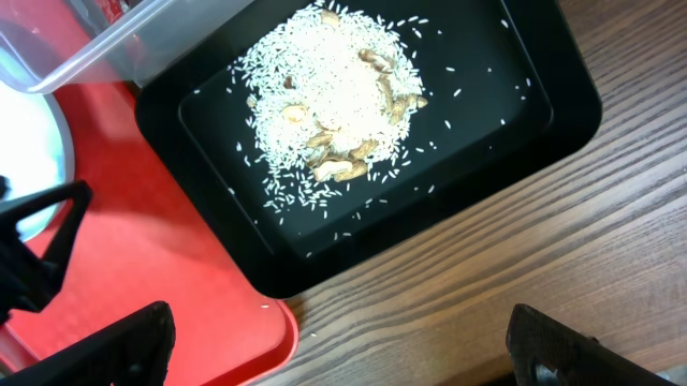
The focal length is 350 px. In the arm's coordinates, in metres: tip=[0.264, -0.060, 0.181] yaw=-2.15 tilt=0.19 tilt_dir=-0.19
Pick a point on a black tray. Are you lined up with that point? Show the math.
Black tray: at (490, 153)
Where the gripper would land: (358, 177)
Error right in the picture ≈ 0.099 m
Error up in the picture ≈ 0.020 m
Picture right, in the arm's axes = (cos(yaw), sin(yaw)) = (cos(-2.15), sin(-2.15)) = (-0.547, -0.837)
Picture up, in the arm's axes = (-sin(yaw), cos(yaw)) = (0.837, -0.547)
Move = error right × picture right + error up × picture up = 0.099 × (-0.547, -0.837) + 0.020 × (0.837, -0.547) = (-0.037, -0.094) m
New position = tip + move = (0.264, -0.060) + (-0.037, -0.094) = (0.227, -0.154) m
Length of the move = √((-0.037)² + (-0.094)²) = 0.101 m
Lined up (within 0.02 m)? 0.101 ≥ 0.02, so no
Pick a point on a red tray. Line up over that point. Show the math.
Red tray: at (148, 256)
Where the gripper would land: (358, 177)
Error right in the picture ≈ -0.193 m
Error up in the picture ≈ -0.082 m
Picture right, in the arm's axes = (cos(yaw), sin(yaw)) = (cos(-2.15), sin(-2.15)) = (-0.547, -0.837)
Picture up, in the arm's axes = (-sin(yaw), cos(yaw)) = (0.837, -0.547)
Move = error right × picture right + error up × picture up = -0.193 × (-0.547, -0.837) + (-0.082) × (0.837, -0.547) = (0.037, 0.206) m
New position = tip + move = (0.264, -0.060) + (0.037, 0.206) = (0.301, 0.146) m
Length of the move = √(0.037² + 0.206²) = 0.209 m
Lined up before moving (within 0.02 m)? 0.209 ≥ 0.02, so no
